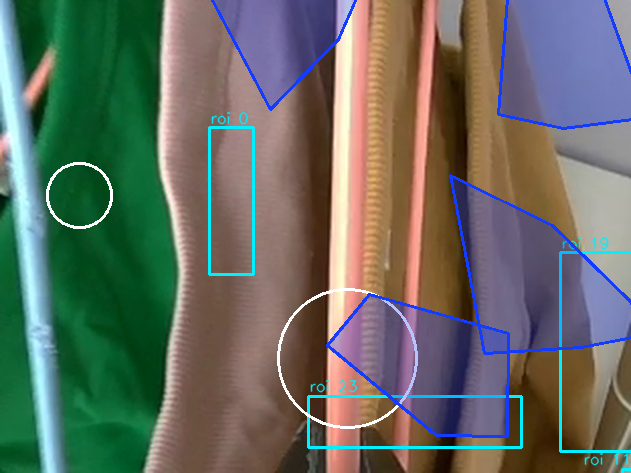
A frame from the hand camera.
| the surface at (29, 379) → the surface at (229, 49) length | 14.9 cm |
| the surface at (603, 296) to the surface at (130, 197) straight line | 32.3 cm |
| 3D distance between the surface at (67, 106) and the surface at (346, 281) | 18.4 cm |
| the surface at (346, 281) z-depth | 11.5 cm |
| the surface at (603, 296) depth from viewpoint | 50.2 cm |
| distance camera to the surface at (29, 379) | 29.6 cm |
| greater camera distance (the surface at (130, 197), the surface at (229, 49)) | The surface at (130, 197) |
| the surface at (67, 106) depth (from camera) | 27.1 cm |
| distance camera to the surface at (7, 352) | 28.0 cm |
